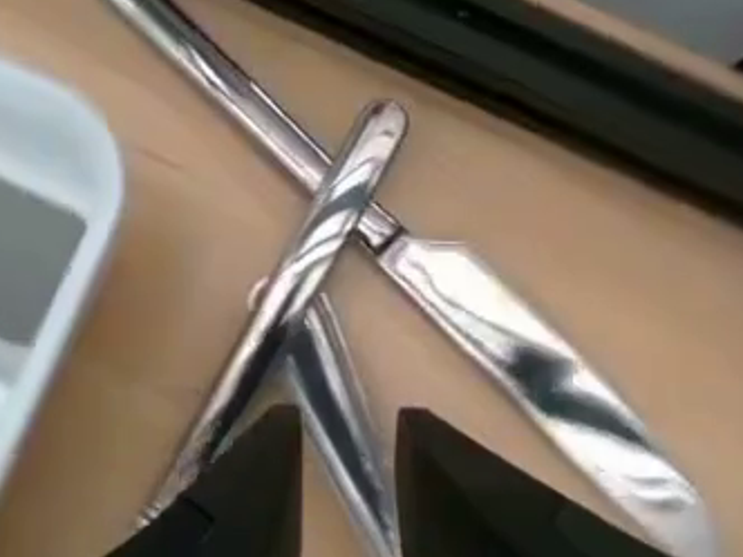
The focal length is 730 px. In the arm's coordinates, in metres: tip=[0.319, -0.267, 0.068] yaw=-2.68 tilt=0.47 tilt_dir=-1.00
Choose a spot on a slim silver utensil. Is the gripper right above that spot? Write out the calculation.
Slim silver utensil: pixel (482, 316)
Where the gripper would land: (346, 425)
Error right in the picture ≈ 0.035 m
Error up in the picture ≈ 0.027 m
Picture right, in the arm's axes = (cos(yaw), sin(yaw)) = (cos(-2.68), sin(-2.68)) = (-0.895, -0.445)
Picture up, in the arm's axes = (-sin(yaw), cos(yaw)) = (0.445, -0.895)
Move = error right × picture right + error up × picture up = 0.035 × (-0.895, -0.445) + 0.027 × (0.445, -0.895) = (-0.019, -0.040) m
Target = tip + move = (0.319, -0.267) + (-0.019, -0.040) = (0.300, -0.307) m
Length of the move = √((-0.019)² + (-0.040)²) = 0.044 m
Lined up (within 0.02 m)? 0.044 ≥ 0.02, so no
